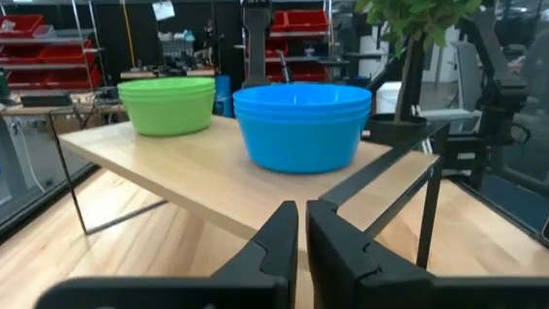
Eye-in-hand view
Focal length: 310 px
Give me the depth of point [45, 284].
Options: 35.7cm | 10.3cm | 5.6cm | 19.2cm
35.7cm

Give me the depth of point [199, 200].
Options: 33.3cm | 51.9cm | 21.3cm
21.3cm

Give me the depth of point [7, 149].
Options: 173.5cm | 111.4cm | 421.0cm | 270.3cm
270.3cm

Give me the depth of point [299, 254].
Options: 50.8cm | 16.1cm | 23.6cm | 34.6cm
16.1cm

